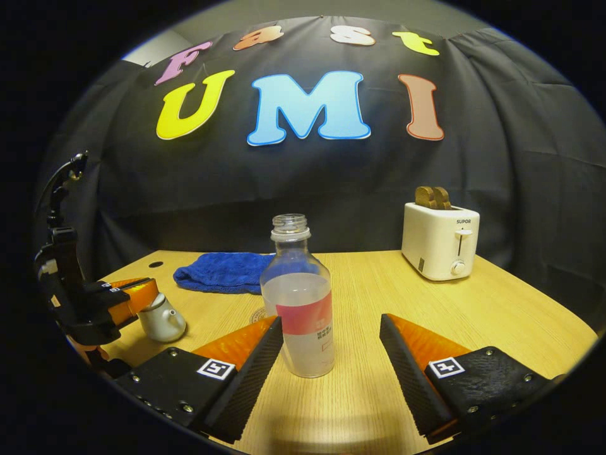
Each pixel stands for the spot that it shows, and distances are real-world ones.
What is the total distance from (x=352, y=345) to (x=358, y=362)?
32 mm

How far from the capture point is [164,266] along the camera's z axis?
52.3cm

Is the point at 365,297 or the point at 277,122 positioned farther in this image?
the point at 277,122

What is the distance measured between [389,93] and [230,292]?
74.6 cm

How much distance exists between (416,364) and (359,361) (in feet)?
0.505

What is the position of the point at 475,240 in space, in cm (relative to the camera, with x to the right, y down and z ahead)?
(31.0, 2.4, 26.7)

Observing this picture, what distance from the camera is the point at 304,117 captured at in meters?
0.504

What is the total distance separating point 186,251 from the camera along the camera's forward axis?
658 millimetres

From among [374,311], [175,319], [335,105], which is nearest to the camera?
[175,319]

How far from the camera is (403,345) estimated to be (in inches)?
3.21

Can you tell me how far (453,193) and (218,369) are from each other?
2.209 feet

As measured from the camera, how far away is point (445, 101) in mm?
421

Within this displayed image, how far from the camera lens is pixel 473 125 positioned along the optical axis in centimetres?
41.6

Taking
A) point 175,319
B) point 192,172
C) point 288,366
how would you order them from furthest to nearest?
point 192,172 > point 175,319 > point 288,366

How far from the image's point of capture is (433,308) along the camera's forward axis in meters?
0.243

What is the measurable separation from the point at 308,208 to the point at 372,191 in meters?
0.187

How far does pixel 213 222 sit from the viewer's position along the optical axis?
0.610m

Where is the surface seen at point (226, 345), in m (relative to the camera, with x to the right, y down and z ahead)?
(-0.046, 0.074, 0.091)

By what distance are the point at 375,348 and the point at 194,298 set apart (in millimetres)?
346

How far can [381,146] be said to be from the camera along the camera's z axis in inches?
19.40

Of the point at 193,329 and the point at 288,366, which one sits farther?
the point at 193,329

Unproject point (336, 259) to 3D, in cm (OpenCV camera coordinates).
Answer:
(8.6, 9.6, 52.1)

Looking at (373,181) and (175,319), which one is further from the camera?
(373,181)
